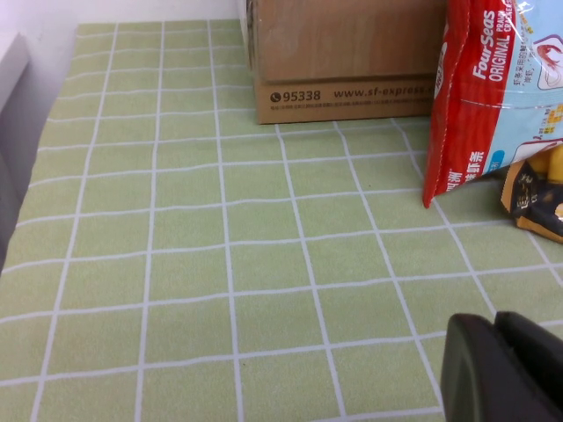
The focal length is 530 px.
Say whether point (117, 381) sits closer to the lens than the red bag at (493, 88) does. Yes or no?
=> Yes
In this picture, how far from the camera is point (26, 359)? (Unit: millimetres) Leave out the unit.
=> 273
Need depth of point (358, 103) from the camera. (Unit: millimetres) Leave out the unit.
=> 430
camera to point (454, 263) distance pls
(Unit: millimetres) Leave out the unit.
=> 328
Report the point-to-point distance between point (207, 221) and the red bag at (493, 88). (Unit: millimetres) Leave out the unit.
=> 192
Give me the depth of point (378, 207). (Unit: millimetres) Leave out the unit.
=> 365
